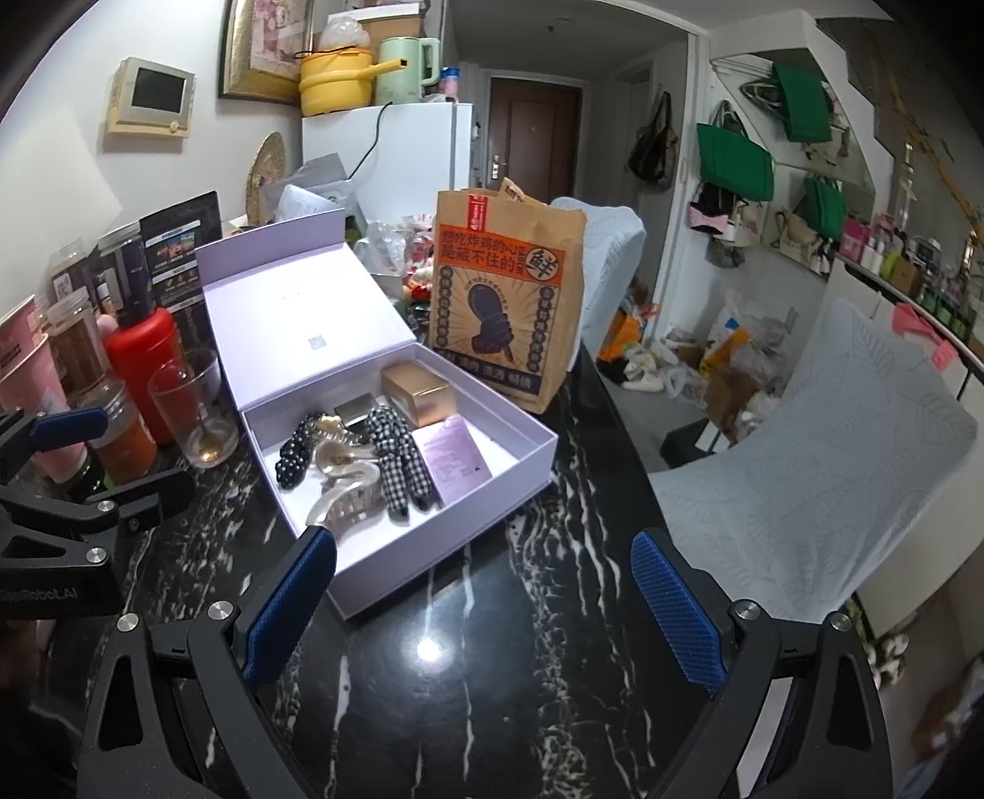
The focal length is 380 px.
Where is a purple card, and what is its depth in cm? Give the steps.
Position in the image: (456, 464)
Edge pixels: (428, 469), (476, 445)
Size in pixels = √((476 - 428)² + (469 - 445)²) = 54 px
Actual size ≈ 4.8 cm
Distance from the camera = focal length × actual size / size in pixels = 380 × 4.8 / 54 = 33.8 cm
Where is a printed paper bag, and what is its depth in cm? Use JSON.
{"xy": [507, 276], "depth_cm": 36.0}
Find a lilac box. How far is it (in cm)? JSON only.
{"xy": [305, 328], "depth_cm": 39.5}
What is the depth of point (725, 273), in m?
1.71
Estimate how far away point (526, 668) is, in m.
0.22
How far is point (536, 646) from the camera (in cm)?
23.1
